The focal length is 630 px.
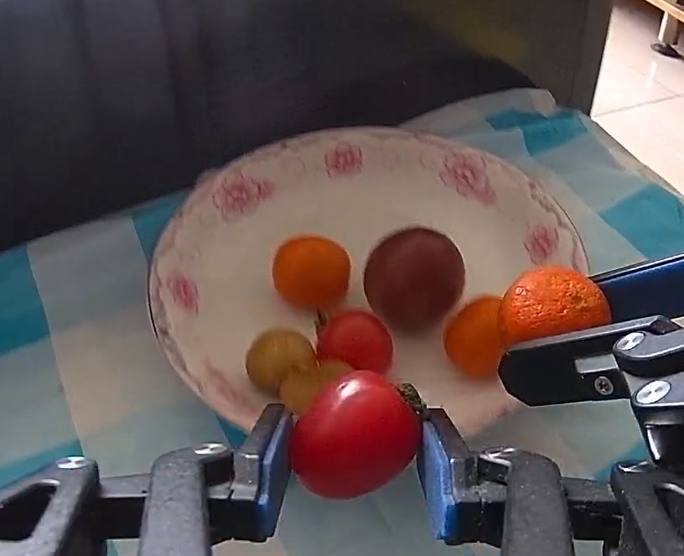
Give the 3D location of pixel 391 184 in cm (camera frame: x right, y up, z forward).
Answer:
(2.4, 4.7, 30.7)

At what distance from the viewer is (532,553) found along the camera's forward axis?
0.07 meters

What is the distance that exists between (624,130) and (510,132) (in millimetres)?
705

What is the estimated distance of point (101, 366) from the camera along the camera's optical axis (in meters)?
0.25

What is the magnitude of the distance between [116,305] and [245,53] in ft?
0.44

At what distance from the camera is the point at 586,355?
14.9 centimetres

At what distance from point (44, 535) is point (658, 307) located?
0.566 ft

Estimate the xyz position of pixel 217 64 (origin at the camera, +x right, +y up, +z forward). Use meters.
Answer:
(-0.060, 0.101, 0.281)

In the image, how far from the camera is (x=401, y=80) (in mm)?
343

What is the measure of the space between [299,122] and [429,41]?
8.8cm

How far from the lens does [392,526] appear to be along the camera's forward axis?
204mm

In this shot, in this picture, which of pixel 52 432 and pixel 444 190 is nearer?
pixel 52 432

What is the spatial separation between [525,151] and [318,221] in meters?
0.13

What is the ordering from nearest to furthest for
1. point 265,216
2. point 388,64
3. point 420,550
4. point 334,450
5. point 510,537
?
point 510,537 < point 334,450 < point 420,550 < point 265,216 < point 388,64

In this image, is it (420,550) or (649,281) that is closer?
(649,281)

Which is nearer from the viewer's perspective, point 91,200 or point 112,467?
point 112,467

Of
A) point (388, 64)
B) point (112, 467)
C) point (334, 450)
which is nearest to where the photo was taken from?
point (334, 450)

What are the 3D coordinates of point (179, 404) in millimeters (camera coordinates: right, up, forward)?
(-65, -51, 240)

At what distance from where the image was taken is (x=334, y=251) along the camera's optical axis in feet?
0.84

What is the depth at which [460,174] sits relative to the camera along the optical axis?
0.30 meters

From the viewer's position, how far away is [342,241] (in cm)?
29.0

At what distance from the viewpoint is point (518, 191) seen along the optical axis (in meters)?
0.28

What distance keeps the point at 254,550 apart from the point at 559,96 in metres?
0.36
